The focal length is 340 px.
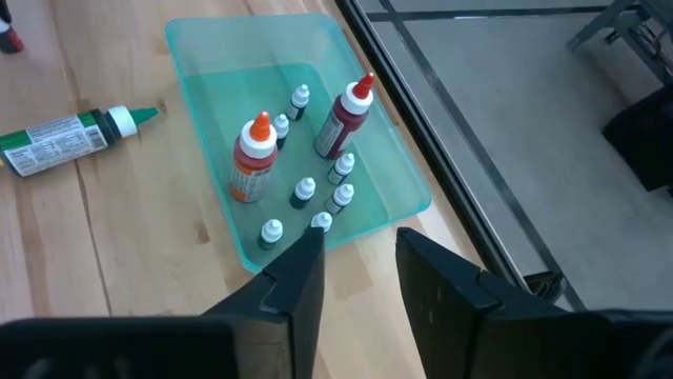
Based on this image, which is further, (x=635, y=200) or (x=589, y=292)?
(x=635, y=200)

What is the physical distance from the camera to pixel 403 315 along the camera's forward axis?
1.108ft

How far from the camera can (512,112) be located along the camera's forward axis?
6.573 feet

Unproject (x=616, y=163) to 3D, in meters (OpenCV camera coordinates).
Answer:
(1.736, -0.155, 2.096)

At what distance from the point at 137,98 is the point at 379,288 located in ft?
1.024

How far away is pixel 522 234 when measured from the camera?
5.277 feet

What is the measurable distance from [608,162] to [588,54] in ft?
3.537

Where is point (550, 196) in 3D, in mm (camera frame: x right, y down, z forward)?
(1126, 39, 1786)

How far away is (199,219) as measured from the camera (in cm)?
31.6

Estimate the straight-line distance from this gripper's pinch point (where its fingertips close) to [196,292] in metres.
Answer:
0.231

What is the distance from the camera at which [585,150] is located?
2.062m

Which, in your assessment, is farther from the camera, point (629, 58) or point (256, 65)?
point (629, 58)

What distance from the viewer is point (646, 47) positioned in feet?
7.589

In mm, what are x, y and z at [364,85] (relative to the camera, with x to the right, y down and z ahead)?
(25, -90, 301)

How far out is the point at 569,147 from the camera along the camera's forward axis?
202.0 centimetres

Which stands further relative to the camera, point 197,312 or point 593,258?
point 593,258

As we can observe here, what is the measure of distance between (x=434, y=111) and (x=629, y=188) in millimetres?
1321

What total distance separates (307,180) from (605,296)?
74.81 inches

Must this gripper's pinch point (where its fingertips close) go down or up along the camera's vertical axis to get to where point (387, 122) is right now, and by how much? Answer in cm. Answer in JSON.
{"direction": "up", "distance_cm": 8.8}

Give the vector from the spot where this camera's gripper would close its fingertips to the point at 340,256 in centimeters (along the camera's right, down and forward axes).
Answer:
(-0.6, 4.9, 23.5)

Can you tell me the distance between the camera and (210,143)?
352mm

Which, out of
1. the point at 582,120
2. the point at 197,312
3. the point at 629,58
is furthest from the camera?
the point at 629,58

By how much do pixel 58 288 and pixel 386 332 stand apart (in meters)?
0.275

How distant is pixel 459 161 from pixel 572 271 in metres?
0.739

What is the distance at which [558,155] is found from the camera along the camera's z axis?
6.426 feet

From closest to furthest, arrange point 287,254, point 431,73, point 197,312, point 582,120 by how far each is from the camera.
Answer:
point 287,254
point 197,312
point 431,73
point 582,120

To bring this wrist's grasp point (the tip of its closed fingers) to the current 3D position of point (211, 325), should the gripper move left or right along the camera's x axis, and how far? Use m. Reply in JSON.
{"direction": "left", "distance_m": 0.023}
